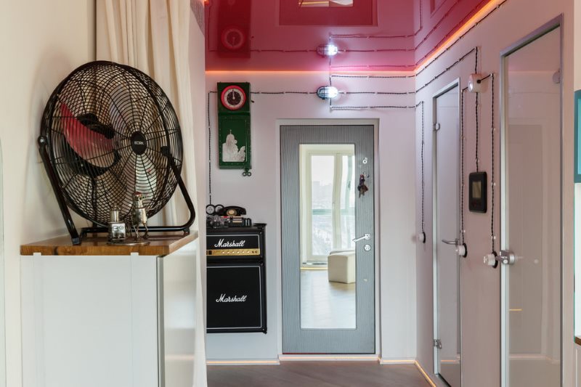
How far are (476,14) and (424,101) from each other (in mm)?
1153

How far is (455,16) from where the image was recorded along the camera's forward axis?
3.16 m

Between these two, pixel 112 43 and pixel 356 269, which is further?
pixel 356 269

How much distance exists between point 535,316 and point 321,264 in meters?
2.36

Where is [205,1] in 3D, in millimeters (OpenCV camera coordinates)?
(-656, -1487, 3834)

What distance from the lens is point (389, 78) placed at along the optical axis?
423cm

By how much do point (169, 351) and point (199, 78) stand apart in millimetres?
1681

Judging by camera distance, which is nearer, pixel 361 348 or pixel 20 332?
pixel 20 332

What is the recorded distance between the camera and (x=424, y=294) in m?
3.97

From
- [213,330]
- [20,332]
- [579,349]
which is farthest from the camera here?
[213,330]

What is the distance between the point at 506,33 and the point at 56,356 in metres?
2.39

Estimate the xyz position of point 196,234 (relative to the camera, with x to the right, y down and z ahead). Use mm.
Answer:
(-357, 157, 1877)

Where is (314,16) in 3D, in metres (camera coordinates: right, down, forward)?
(0.21, -1.51, 4.20)

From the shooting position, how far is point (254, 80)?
4.23m

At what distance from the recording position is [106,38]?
1876 millimetres

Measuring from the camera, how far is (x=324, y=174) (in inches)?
174

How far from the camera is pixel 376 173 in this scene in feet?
14.3

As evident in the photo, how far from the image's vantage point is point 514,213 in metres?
2.43

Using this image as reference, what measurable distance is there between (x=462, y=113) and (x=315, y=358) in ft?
8.21

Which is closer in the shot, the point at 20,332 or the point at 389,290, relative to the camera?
the point at 20,332

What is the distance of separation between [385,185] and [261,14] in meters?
1.80

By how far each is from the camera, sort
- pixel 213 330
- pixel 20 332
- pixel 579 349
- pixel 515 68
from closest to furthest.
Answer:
pixel 20 332
pixel 579 349
pixel 515 68
pixel 213 330

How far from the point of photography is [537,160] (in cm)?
219
